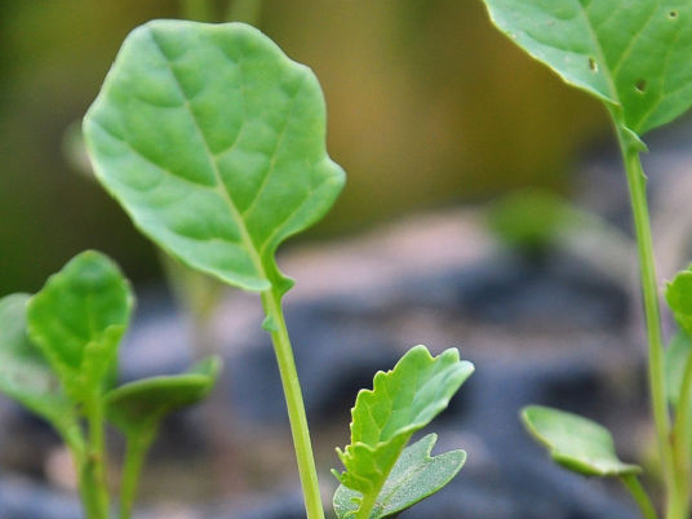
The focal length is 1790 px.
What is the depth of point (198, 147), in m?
0.171
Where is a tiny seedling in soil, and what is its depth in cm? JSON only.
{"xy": [227, 221], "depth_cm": 17.2}
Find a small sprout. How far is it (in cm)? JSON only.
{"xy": [81, 409], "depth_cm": 21.4}
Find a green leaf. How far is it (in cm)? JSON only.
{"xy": [213, 147], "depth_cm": 17.2}
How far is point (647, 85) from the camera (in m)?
0.190
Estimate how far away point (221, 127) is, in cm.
17.1
